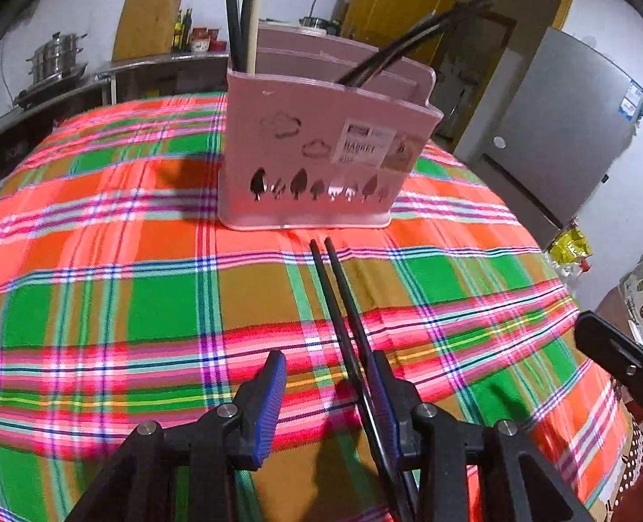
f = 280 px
What's nearer the camera in this picture, the spot at [252, 358] or the spot at [547, 214]?
spot at [252, 358]
How far does the spot at [479, 298] lie from the point of view of this shot? (Unit: inches) A rough figure will do.
8
How far is the spot at [367, 261] from me, looking through this camera? (Unit: inches) A rough figure will do.
8
What's the 3D distance the spot at [252, 358] to the spot at [160, 140]? (Unit: inches) A rough figure will do.
10
which is nearer, the spot at [321, 408] or the spot at [212, 152]
spot at [321, 408]
Depth reading at the spot at [160, 140]? (Unit: inches) A rough figure will do.
10
Checking: how far is the spot at [321, 408] from the spot at [212, 152]? (Unit: inches) A rough figure will do.
10
